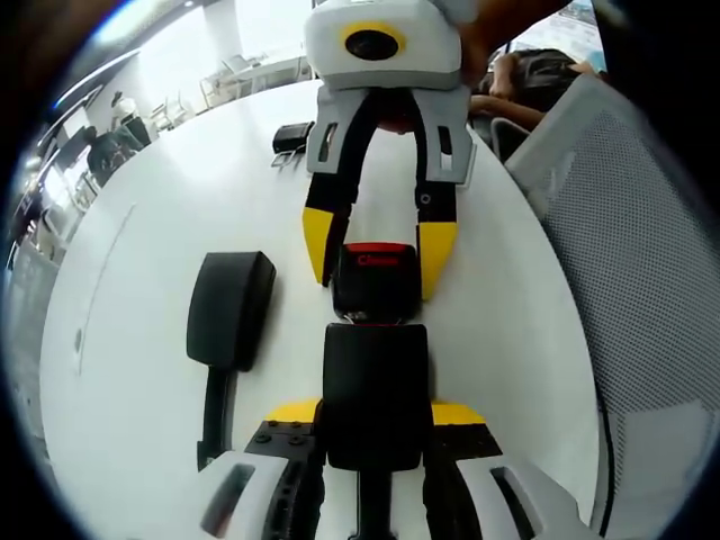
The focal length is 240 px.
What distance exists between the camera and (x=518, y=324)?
13.8cm

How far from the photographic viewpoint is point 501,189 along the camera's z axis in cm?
19.9

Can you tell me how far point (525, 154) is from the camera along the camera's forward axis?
0.660 feet

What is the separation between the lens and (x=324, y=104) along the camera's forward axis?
11.4 centimetres

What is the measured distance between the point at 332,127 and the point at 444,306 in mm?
132

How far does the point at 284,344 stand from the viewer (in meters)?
0.136

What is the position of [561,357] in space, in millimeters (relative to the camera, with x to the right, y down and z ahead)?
(138, 50, 125)

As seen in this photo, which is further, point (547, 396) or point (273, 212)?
point (273, 212)

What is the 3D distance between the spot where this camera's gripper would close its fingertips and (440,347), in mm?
48

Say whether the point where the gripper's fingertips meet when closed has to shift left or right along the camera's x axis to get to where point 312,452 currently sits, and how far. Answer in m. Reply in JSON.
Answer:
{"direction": "left", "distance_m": 0.022}

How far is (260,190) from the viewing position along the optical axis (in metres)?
0.202

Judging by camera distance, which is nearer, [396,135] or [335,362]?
[335,362]

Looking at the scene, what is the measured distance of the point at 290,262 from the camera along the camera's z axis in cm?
16.2

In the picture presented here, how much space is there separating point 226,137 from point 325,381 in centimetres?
40.5

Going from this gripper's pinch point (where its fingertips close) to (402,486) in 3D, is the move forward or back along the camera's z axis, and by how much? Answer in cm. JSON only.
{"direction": "back", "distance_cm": 1.9}

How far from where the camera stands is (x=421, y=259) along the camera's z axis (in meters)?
0.128

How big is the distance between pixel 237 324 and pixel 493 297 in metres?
0.160

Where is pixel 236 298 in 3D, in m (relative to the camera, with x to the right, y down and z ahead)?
(-0.075, 0.006, 0.119)

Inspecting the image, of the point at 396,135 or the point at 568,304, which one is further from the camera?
the point at 396,135

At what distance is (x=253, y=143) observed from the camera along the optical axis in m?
0.256

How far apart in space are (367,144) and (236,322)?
13.6 cm

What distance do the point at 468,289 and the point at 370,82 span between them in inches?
5.72

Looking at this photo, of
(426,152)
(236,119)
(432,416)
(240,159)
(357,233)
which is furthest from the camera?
(236,119)

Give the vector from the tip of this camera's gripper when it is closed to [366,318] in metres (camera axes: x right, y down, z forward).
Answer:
(-0.006, -0.041, 0.015)

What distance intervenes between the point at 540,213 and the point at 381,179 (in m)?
0.176

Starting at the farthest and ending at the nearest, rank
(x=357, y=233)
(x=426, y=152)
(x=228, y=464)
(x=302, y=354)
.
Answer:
(x=357, y=233)
(x=302, y=354)
(x=426, y=152)
(x=228, y=464)

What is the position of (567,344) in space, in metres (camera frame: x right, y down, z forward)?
(0.147, 0.043, 0.129)
